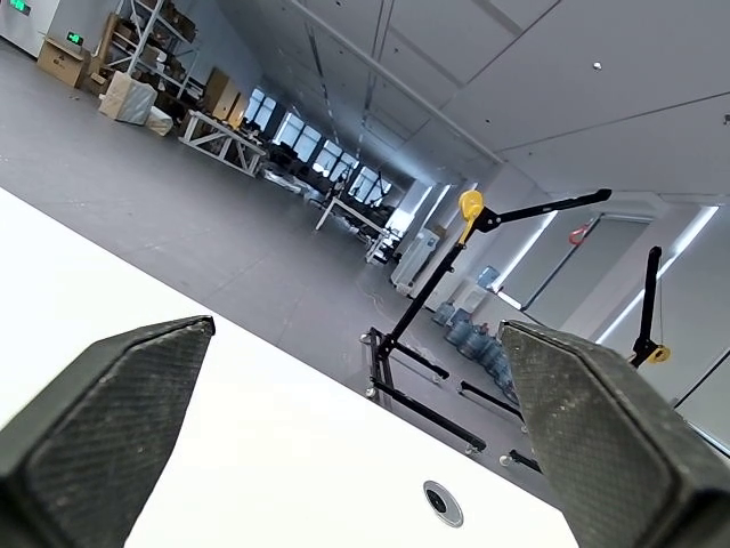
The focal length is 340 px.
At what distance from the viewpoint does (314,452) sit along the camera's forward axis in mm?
369

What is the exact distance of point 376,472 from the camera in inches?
15.78

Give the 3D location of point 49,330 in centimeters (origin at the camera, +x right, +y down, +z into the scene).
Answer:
(-27.8, 2.8, 30.5)

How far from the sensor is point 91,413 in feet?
0.179

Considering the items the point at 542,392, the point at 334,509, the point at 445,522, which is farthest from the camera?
the point at 445,522

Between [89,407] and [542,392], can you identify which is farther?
[542,392]

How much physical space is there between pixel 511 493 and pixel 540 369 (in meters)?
0.575

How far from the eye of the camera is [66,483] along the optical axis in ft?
0.158

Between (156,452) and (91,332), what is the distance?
338 mm

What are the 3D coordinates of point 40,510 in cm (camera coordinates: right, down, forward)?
(-4.2, 2.7, 4.3)

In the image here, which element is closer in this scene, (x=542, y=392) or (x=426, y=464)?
(x=542, y=392)

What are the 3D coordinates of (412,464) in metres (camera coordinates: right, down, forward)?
(0.063, 0.216, 0.455)

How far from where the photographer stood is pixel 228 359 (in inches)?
16.49

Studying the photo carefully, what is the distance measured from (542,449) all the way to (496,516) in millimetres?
486

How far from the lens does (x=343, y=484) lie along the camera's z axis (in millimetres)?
354

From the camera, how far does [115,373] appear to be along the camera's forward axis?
0.061 m

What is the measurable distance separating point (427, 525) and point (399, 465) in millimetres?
76

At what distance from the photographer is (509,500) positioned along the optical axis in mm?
519

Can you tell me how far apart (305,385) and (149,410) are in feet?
1.335

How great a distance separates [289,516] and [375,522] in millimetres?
94

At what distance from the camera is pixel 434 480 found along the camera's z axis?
0.452 metres

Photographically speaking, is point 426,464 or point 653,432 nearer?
point 653,432

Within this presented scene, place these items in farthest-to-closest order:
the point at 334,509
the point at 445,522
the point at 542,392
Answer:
1. the point at 445,522
2. the point at 334,509
3. the point at 542,392
